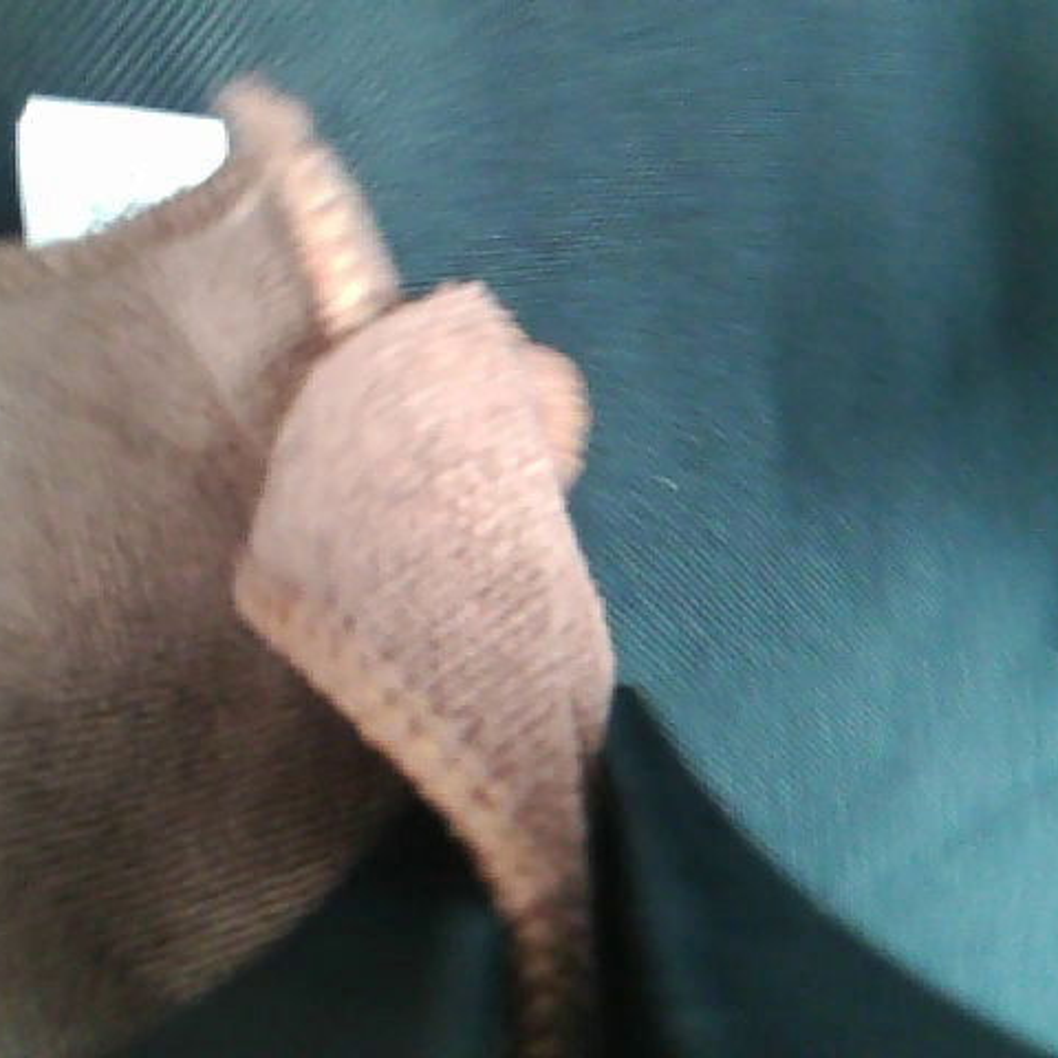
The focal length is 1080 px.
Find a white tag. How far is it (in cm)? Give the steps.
Pixel: (113, 164)
Edges: (16, 170), (214, 170)
Span in the image = 214 - 16 = 198 px
Real span ≈ 2.6 cm
Distance = focal length · real span / span in the image = 1080 · 2.6 / 198 = 14.2 cm
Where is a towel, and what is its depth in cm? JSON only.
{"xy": [93, 640], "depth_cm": 13.8}
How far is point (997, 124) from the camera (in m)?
0.282
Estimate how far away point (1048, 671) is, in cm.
31.4
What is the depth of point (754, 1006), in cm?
6.3
